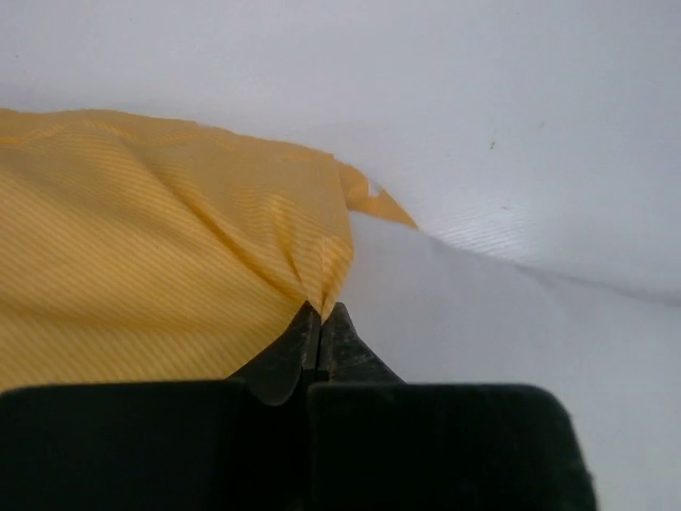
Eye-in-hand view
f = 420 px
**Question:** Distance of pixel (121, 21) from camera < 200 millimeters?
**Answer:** no

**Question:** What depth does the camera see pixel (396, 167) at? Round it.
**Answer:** 31 centimeters

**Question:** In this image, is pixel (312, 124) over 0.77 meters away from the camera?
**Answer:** no

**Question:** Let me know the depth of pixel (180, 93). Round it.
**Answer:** 31 centimeters

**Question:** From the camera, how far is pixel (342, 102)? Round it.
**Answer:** 32 centimeters

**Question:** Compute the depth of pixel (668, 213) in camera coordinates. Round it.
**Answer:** 32 centimeters

